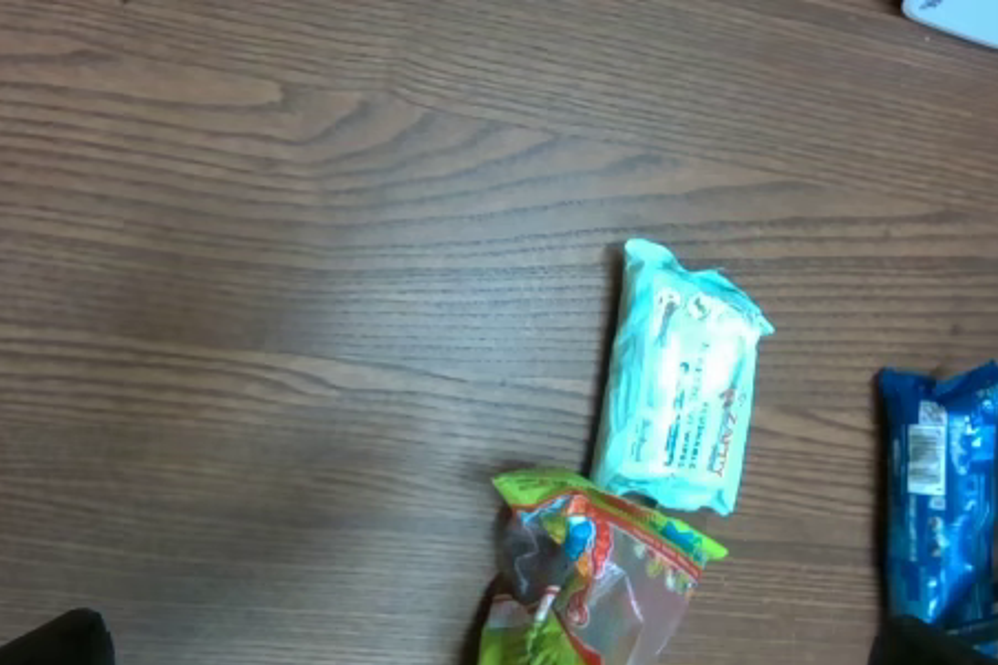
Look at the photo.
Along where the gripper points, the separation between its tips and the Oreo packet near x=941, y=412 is 10 in.
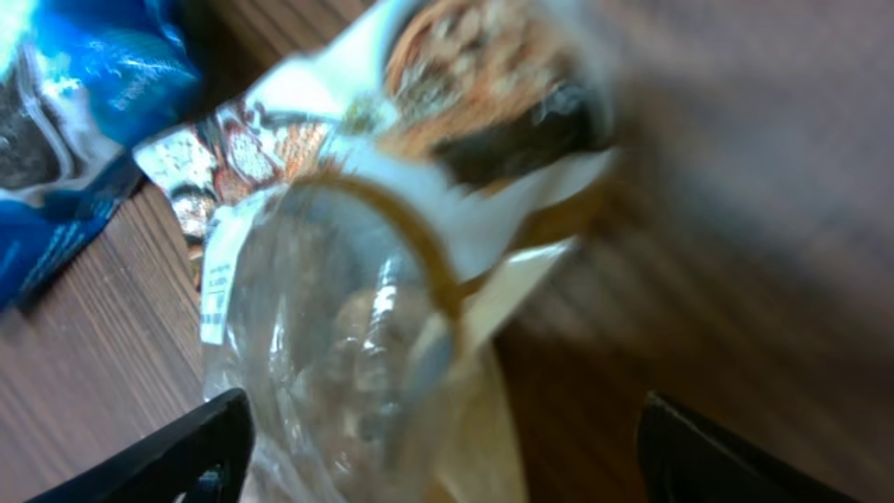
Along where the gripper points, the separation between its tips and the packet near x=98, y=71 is 2 in.
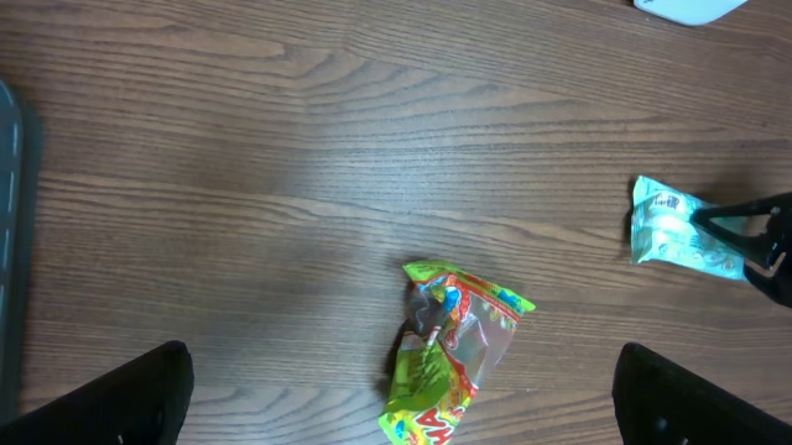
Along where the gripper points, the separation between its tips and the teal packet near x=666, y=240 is 10 in.
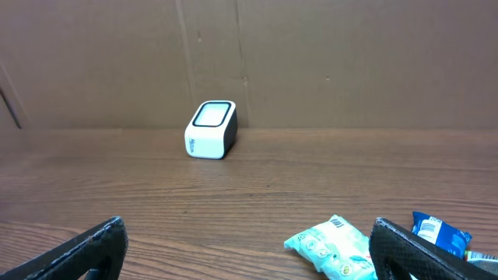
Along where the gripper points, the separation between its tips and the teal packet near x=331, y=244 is 5 in.
